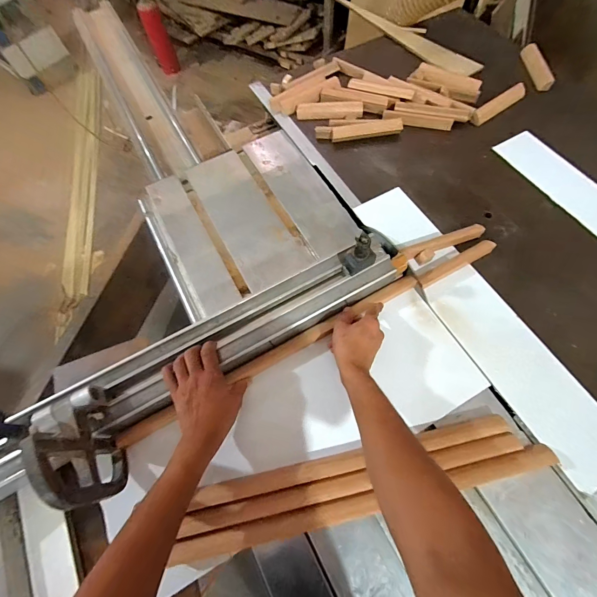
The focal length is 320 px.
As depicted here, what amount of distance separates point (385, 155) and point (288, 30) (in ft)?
5.680

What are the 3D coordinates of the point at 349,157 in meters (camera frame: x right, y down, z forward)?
(0.119, -0.329, 0.752)

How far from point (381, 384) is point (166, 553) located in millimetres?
374

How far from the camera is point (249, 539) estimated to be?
0.435m

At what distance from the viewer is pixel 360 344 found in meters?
0.471

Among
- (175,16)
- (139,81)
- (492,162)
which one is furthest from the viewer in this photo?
(175,16)

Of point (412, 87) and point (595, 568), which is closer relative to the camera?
point (595, 568)

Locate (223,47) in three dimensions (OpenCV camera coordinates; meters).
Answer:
(-0.523, -1.754, 2.251)

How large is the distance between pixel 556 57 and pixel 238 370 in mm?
2234

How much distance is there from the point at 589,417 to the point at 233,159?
83.0 cm

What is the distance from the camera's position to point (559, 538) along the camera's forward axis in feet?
1.439

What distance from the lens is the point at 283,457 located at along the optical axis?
0.491 m

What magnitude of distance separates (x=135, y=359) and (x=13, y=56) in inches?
101.98

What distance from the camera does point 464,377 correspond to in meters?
0.526

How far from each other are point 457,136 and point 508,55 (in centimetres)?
34.0

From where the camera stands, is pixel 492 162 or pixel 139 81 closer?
pixel 492 162

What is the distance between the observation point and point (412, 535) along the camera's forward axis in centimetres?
28.9

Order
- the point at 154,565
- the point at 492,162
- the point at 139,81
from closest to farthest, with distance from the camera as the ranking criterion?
the point at 154,565
the point at 492,162
the point at 139,81

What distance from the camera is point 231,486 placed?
47.7cm

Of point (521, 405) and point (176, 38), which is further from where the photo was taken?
point (176, 38)

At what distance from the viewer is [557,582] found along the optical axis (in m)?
0.424

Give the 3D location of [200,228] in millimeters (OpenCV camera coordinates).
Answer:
(-208, -148, 684)

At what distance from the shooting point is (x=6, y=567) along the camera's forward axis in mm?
461
